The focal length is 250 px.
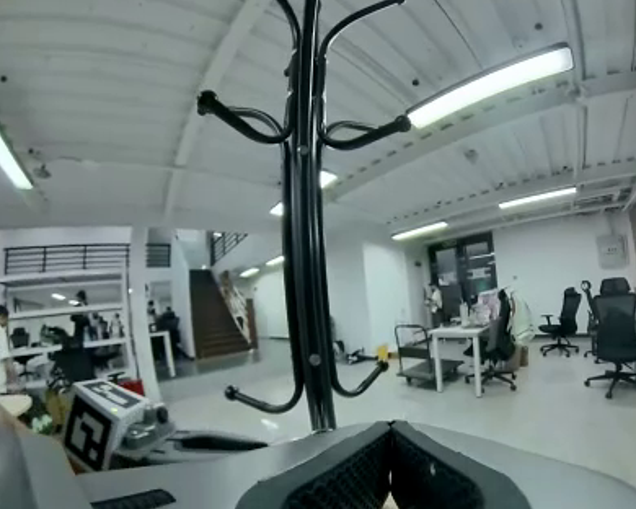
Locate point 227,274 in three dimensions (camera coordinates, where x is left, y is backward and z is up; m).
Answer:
(2.109, -5.833, -0.428)

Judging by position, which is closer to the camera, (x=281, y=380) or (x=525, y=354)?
(x=525, y=354)

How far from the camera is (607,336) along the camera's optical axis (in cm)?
129.2

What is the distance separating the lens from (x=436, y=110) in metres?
1.572

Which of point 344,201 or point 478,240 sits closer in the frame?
point 344,201

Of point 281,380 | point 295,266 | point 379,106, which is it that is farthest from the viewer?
point 281,380

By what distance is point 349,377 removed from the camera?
11.985ft

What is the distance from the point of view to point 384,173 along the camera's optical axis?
293.1 cm

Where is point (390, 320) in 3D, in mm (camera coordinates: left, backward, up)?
(-1423, -4628, -1307)

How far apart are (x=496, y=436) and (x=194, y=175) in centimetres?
411.4

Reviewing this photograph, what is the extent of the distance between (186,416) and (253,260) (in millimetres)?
3226

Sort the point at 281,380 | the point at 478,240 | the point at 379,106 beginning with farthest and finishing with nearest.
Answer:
1. the point at 478,240
2. the point at 281,380
3. the point at 379,106

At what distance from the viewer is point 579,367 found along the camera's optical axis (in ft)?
5.940

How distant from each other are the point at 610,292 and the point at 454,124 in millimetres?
2493

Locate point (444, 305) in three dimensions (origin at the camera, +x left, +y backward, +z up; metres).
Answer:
(-1.500, -2.631, -0.589)

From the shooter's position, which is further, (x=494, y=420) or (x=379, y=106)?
(x=379, y=106)

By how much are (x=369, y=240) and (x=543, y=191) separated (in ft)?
10.500

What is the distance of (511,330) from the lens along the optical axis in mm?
2137

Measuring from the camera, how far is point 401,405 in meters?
2.252

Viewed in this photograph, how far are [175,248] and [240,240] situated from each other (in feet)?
5.961

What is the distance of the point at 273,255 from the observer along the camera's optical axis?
506.1 centimetres

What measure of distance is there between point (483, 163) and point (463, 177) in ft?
1.425

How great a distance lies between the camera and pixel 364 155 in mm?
2896
